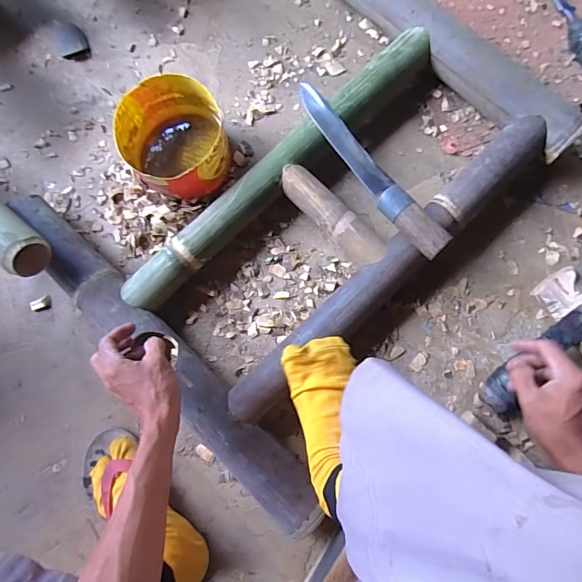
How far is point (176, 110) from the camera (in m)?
0.563
